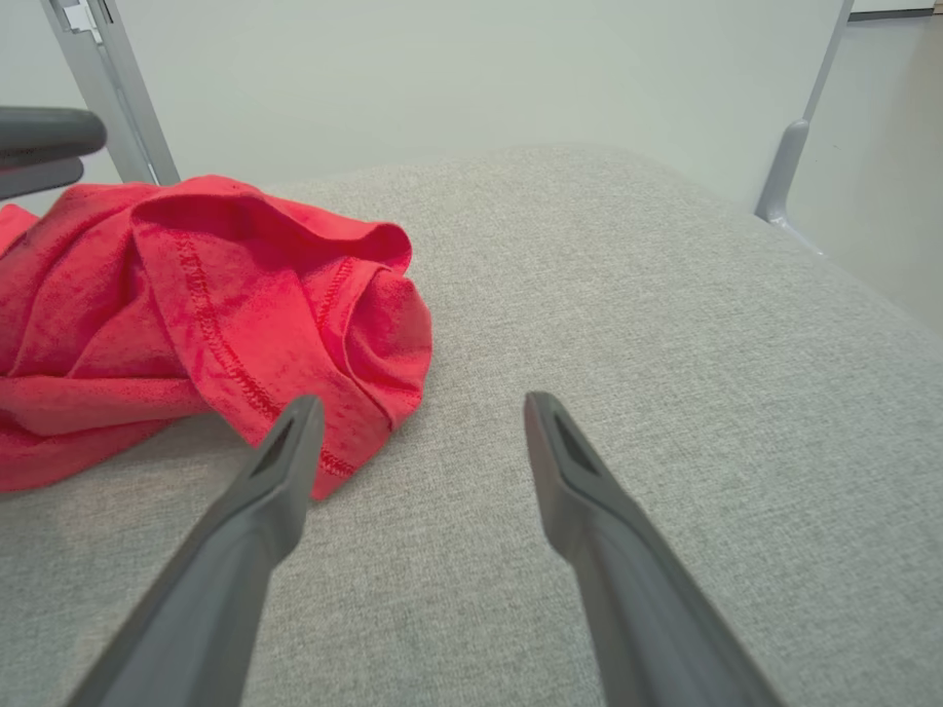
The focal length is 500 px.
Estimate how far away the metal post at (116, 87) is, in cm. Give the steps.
Actual size ≈ 7.4 cm
Endpoints: (84, 100), (142, 78)
Size in the image = √((142 - 84)² + (100 - 78)²) = 62 px
Distance = focal length · actual size / size in the image = 500 · 7.4 / 62 = 59.7 cm
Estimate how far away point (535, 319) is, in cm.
24.7
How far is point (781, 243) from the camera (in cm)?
30.7
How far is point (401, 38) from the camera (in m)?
0.62
